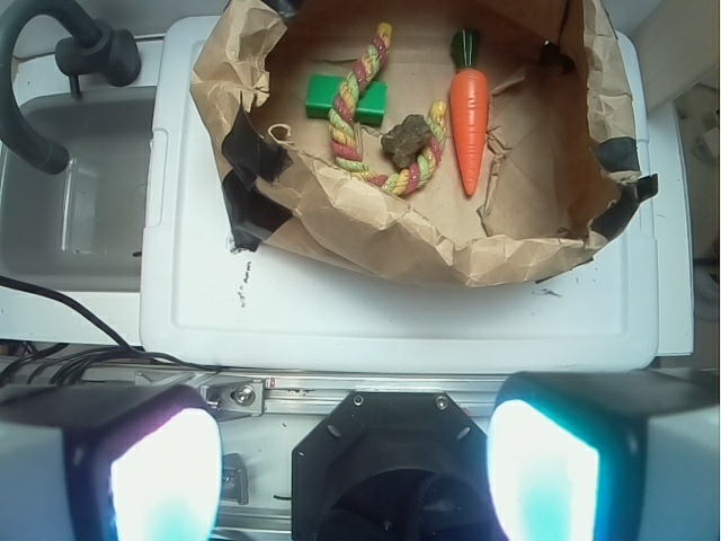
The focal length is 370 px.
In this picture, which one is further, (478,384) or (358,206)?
(478,384)

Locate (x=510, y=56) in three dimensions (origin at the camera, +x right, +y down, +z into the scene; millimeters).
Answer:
(149, -194, 316)

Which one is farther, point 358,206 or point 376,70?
point 376,70

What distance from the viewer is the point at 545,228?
11.83 inches

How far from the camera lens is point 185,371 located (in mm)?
329

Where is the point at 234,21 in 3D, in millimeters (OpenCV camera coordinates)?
(-67, -157, 220)

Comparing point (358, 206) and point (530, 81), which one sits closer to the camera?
point (358, 206)

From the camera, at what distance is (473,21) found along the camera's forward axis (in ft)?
1.032

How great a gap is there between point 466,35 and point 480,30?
1.6cm

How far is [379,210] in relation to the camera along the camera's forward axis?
21.3cm

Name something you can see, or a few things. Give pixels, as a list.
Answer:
- bag (372,237)

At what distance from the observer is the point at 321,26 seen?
32.2 cm

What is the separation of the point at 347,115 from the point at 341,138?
0.020m

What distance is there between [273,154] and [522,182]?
21.4cm

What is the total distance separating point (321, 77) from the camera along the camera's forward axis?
1.049 ft

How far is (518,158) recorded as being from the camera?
31.1cm

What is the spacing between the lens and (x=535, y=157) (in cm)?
30.7

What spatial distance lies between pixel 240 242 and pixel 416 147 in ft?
0.552
